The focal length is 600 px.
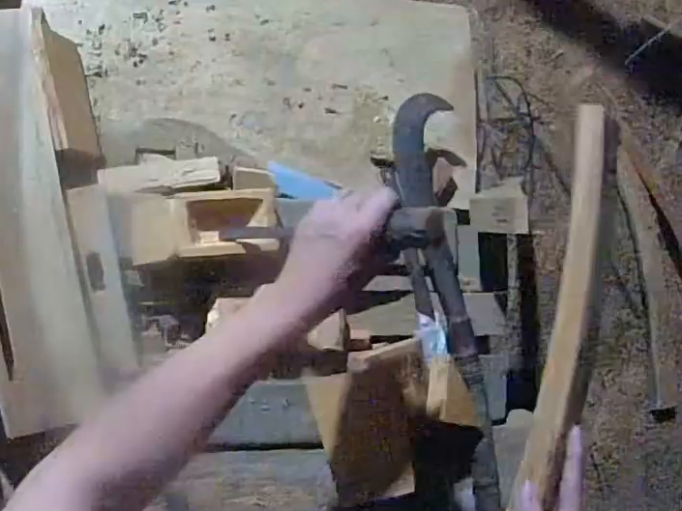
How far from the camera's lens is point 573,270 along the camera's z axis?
40.0 centimetres

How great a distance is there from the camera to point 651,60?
1841 millimetres

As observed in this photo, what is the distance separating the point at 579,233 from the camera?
0.398 m

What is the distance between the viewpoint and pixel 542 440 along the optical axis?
0.393 m

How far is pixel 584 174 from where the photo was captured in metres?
0.398

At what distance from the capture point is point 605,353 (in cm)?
153.3

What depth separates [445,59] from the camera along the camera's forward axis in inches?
31.19

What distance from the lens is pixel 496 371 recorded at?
0.693 meters

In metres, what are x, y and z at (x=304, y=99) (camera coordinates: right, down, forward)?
(-0.040, -0.191, 0.716)

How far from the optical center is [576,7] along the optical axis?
176.2 centimetres

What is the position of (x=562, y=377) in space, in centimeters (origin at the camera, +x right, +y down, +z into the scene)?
(16.1, 8.4, 39.9)
